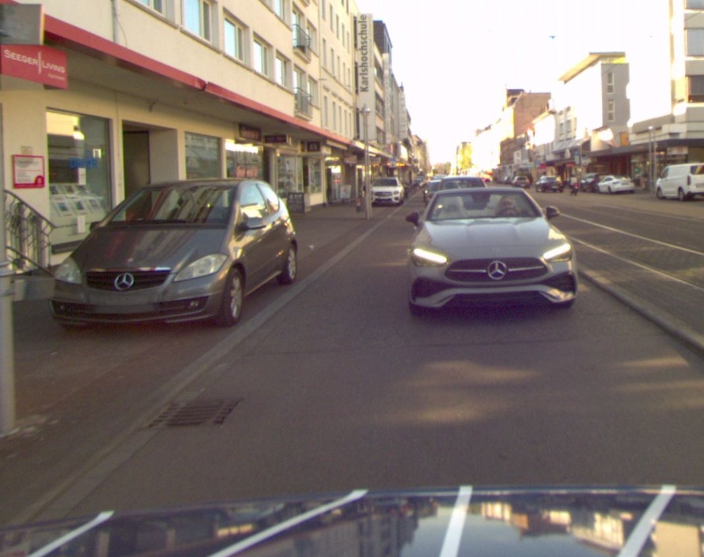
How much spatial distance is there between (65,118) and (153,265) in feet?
20.0

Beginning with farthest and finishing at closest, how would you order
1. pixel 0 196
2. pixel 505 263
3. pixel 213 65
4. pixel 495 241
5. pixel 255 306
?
pixel 213 65, pixel 0 196, pixel 255 306, pixel 495 241, pixel 505 263

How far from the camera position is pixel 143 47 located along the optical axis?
1342cm

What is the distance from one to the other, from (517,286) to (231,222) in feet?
10.8

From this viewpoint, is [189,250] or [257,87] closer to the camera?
[189,250]

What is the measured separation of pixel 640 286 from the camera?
24.8 feet

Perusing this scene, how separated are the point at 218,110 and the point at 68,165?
11.8 ft

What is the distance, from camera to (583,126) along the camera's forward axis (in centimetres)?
6427

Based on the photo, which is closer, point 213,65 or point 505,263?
point 505,263

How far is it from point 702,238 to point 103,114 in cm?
1244

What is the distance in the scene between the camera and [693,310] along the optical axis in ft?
20.0

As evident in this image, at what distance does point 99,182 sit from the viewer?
1261 cm

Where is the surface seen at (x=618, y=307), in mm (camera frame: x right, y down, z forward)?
(3095, 354, 6587)

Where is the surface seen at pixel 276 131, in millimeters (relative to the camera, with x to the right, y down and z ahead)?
(-2561, -5359, 22122)

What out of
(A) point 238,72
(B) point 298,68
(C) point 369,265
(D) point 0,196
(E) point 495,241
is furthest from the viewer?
(B) point 298,68

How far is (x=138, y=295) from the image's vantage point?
6.33 meters

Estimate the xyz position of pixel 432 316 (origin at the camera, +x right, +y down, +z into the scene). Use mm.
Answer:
(822, 352, 5889)

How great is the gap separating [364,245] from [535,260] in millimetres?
9589

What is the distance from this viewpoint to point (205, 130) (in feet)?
55.5

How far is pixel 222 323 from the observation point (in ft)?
21.5

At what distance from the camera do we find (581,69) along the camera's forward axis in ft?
224

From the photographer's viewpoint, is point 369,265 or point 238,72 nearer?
point 369,265

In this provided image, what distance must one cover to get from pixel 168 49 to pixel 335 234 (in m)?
6.77
